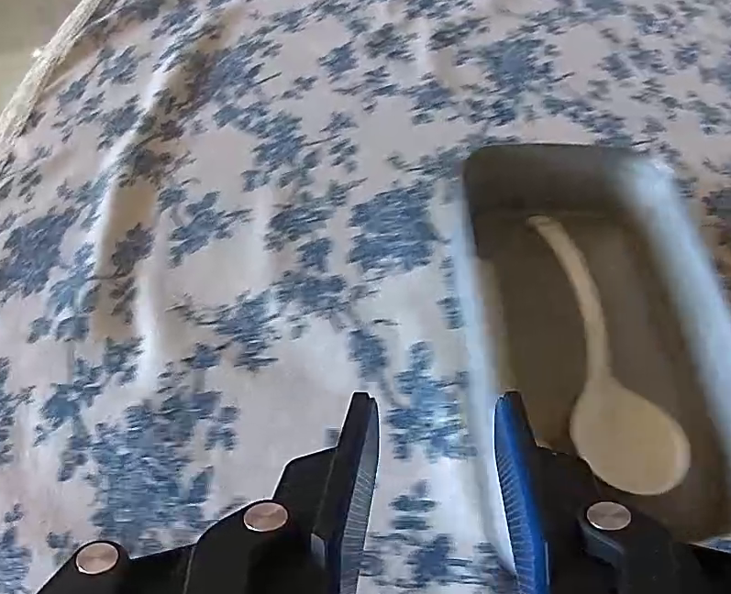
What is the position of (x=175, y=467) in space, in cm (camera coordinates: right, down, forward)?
(-9.0, 8.0, 24.7)

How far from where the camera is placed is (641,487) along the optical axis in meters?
0.210

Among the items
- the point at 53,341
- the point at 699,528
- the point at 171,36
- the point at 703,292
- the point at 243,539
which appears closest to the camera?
the point at 243,539

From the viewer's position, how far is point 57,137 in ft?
1.238

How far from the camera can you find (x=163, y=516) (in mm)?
233

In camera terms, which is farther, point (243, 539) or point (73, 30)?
point (73, 30)

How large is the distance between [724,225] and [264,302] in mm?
298

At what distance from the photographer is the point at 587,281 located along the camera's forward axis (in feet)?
0.960

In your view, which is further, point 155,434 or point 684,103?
point 684,103

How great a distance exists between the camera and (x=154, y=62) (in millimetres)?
427

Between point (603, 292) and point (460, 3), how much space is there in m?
0.333

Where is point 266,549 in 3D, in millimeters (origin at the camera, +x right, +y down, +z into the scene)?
(-16, 38, 78)

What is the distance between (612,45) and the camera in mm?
442

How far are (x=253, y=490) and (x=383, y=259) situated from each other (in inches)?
5.58

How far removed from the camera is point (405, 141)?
0.363m

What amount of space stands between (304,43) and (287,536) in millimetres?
429

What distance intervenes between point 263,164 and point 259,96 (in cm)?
7.6

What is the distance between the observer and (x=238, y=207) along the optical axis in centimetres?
33.3

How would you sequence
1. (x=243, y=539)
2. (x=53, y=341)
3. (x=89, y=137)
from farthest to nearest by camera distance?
(x=89, y=137) > (x=53, y=341) > (x=243, y=539)

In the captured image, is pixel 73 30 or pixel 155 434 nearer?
pixel 155 434

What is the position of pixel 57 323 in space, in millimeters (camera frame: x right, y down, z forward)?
(-177, 16, 288)

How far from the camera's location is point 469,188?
0.283 metres

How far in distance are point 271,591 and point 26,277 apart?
31.0 cm
